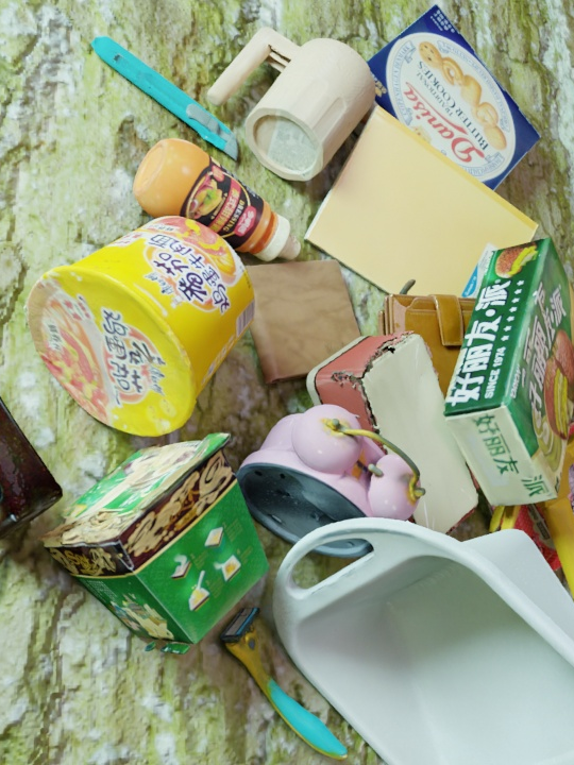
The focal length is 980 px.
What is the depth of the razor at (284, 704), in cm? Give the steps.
Opposite edges: (241, 609), (337, 759)
Physical size parallel to the image plane ≈ 13.2 cm
Size in the image = √((337 - 241)² + (759 - 609)²) = 178 px
Depth = focal length × physical size / size in the image = 980 × 13.2 / 178 = 72.7 cm
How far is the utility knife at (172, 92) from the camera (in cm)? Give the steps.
Opposite edges: (94, 38), (238, 150)
Physical size parallel to the image plane ≈ 15.6 cm
Size in the image = √((238 - 94)² + (150 - 38)²) = 182 px
Depth = focal length × physical size / size in the image = 980 × 15.6 / 182 = 84.0 cm
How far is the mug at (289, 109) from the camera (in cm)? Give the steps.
Opposite edges: (351, 47), (257, 160)
Physical size parallel to the image plane ≈ 13.1 cm
Size in the image = √((351 - 257)² + (160 - 47)²) = 147 px
Depth = focal length × physical size / size in the image = 980 × 13.1 / 147 = 87.3 cm
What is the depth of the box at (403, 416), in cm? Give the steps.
Opposite edges: (343, 348), (477, 504)
Physical size parallel to the image plane ≈ 16.8 cm
Size in the image = √((477 - 343)² + (504 - 348)²) = 206 px
Depth = focal length × physical size / size in the image = 980 × 16.8 / 206 = 79.9 cm
